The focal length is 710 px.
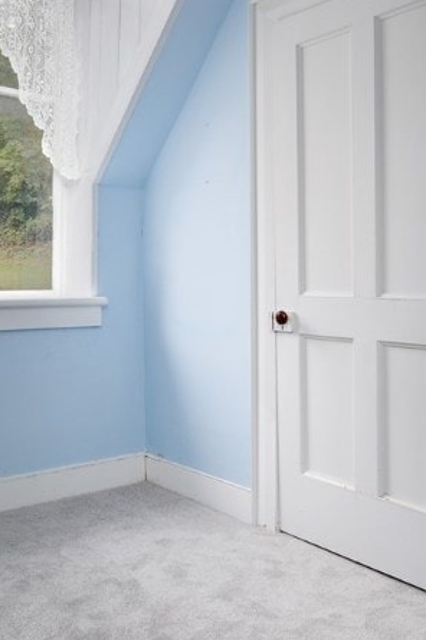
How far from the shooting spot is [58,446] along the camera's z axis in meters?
3.00

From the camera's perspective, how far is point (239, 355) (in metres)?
2.76

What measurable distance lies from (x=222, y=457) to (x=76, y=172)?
53.1 inches

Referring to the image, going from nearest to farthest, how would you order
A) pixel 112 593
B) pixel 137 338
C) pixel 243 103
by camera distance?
pixel 112 593 < pixel 243 103 < pixel 137 338

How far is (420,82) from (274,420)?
126cm

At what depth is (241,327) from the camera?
275cm

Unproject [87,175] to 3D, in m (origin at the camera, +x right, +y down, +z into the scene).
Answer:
(-0.55, -0.64, 3.04)

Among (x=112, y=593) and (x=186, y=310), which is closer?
(x=112, y=593)

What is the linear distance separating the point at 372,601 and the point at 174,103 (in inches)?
77.8

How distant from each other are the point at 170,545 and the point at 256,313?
0.89 m

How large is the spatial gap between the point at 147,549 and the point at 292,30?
188cm

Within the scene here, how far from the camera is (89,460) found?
311cm

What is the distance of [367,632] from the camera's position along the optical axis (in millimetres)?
1977

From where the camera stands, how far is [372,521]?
2.35m

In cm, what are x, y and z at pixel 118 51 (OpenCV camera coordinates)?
(-38, -110, 280)

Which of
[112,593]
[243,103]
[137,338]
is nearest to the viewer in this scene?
[112,593]

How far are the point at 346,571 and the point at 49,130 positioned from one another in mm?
1992

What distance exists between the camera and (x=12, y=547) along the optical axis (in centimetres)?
248

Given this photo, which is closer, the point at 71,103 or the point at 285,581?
the point at 285,581

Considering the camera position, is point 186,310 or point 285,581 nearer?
point 285,581

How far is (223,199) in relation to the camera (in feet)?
9.15

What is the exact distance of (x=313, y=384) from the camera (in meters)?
2.52

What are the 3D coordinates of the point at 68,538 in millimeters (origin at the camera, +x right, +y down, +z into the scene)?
(-523, 781, 2570)
